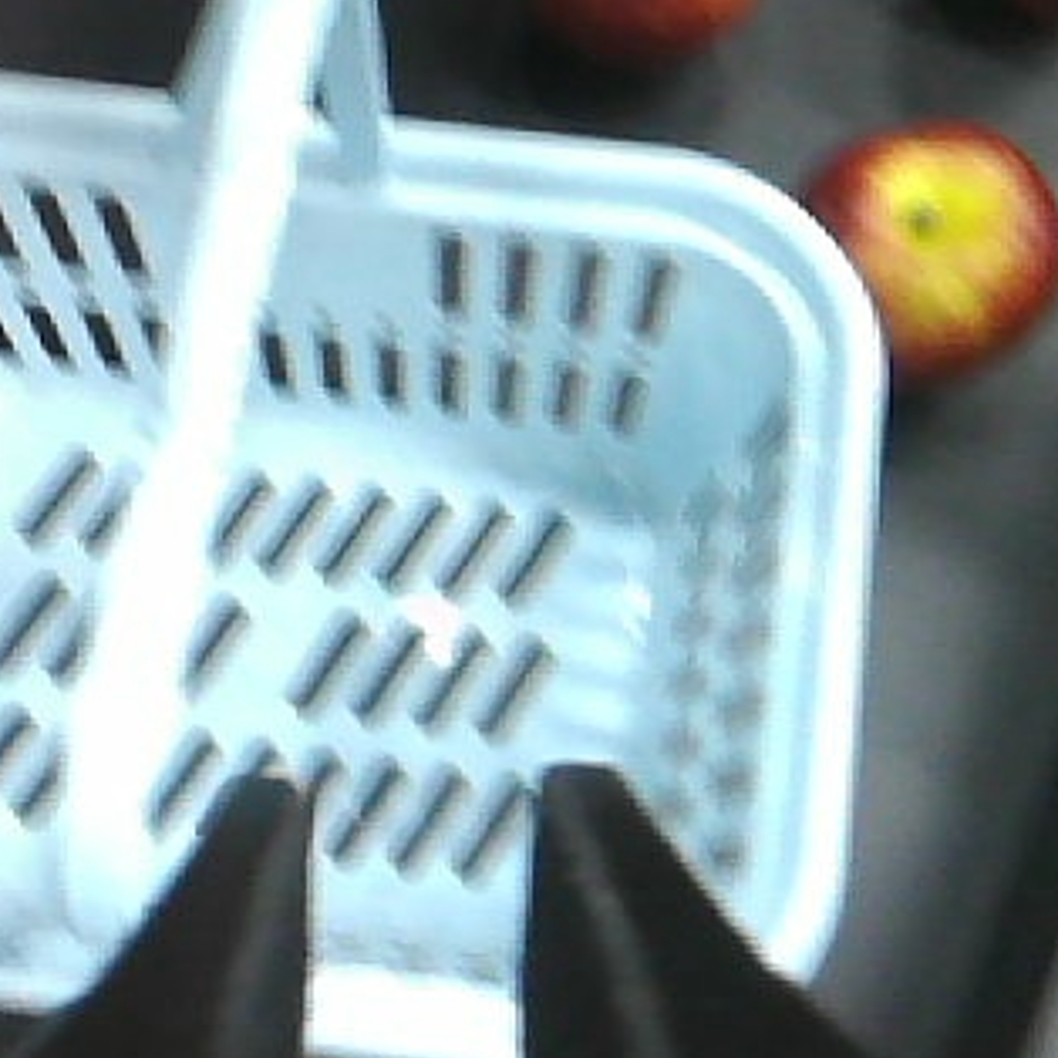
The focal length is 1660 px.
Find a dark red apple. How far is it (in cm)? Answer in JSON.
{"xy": [951, 227], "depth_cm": 43.5}
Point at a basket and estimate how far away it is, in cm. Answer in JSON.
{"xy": [45, 456], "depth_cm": 48.9}
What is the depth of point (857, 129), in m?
0.526
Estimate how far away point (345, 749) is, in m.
0.465
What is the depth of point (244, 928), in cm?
9.3
